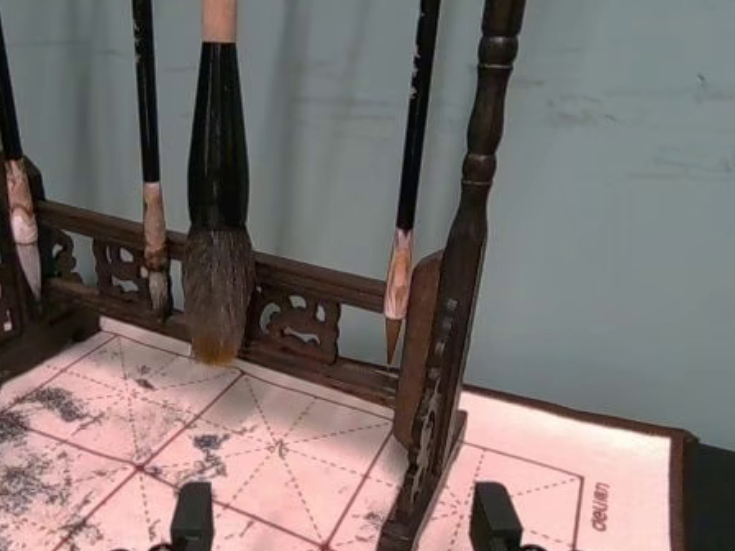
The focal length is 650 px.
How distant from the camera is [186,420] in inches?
13.85

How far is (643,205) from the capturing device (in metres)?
0.355

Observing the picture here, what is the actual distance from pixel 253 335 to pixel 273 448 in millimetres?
68

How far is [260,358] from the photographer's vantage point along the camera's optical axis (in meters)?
0.314

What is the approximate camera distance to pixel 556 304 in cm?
38.6

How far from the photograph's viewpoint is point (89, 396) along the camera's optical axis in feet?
1.194

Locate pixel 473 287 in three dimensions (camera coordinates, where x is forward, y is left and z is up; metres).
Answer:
(0.264, -0.042, -0.005)

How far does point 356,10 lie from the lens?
1.195 feet

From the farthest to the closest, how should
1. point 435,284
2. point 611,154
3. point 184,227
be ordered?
point 184,227
point 611,154
point 435,284

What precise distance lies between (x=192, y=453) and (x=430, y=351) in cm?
14.6

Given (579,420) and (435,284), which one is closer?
(435,284)

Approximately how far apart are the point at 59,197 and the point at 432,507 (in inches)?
13.90

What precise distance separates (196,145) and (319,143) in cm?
14.5

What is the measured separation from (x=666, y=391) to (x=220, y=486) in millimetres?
257

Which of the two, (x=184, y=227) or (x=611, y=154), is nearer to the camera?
(x=611, y=154)

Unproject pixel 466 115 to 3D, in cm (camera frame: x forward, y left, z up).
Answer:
(36.4, -5.4, 8.8)

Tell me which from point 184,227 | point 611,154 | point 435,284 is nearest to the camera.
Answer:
point 435,284

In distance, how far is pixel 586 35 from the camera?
0.335 meters

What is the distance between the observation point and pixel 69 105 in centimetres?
43.9

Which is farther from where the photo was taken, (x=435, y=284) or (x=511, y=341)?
(x=511, y=341)

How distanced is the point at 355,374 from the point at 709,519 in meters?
0.184

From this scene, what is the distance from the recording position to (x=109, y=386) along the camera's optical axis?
374 mm

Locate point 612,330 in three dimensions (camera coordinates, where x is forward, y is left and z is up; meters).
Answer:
(0.381, -0.140, -0.032)
